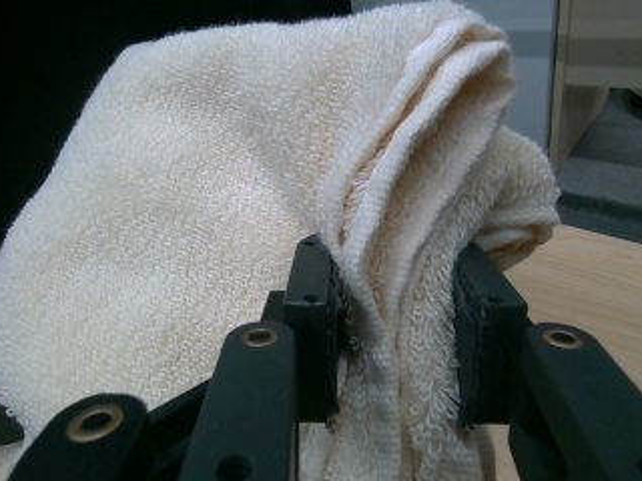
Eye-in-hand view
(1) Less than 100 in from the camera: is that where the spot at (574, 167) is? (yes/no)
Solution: yes
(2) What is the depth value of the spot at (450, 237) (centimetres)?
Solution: ~9.0 cm
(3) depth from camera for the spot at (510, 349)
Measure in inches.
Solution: ~2.9 in
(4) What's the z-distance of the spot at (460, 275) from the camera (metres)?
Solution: ~0.085 m
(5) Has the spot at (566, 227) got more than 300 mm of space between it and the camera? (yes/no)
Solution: yes
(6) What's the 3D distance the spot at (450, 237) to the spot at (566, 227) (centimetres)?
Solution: ~42.6 cm
